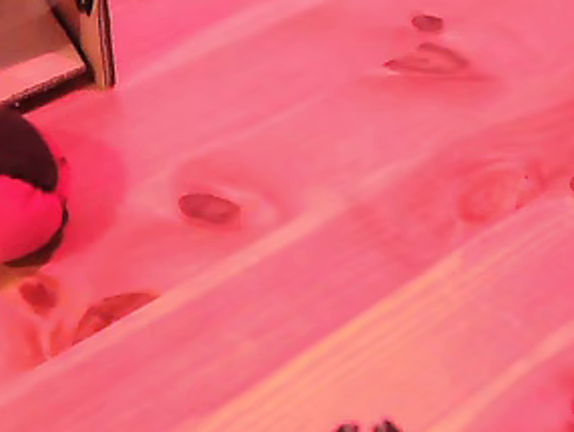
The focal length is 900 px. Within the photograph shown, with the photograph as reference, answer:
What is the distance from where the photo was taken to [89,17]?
35.5 centimetres

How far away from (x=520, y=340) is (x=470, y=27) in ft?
0.56

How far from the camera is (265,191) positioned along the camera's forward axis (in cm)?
34.6

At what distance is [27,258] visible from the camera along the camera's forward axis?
0.32m

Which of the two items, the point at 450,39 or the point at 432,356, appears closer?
the point at 432,356

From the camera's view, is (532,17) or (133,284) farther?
(532,17)

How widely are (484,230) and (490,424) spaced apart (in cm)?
8.3

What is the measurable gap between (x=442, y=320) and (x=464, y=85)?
12.5 centimetres

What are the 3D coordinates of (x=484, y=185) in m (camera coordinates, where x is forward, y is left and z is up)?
(0.357, -0.079, 0.012)

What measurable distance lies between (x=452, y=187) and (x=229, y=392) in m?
0.13

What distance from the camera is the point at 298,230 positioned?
13.20 inches

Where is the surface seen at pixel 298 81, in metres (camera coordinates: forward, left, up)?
(0.386, -0.005, 0.057)

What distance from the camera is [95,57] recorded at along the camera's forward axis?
36.8 cm

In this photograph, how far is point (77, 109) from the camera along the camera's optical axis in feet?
1.20

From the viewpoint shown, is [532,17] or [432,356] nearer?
[432,356]

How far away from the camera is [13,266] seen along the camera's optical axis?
31.5 cm

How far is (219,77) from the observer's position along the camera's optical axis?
0.38 meters

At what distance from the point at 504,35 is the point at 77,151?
20.2 cm

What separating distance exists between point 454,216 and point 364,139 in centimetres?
5.0

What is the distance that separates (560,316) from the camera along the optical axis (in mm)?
319

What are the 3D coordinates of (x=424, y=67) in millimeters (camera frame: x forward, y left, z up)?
(399, -61, 65)
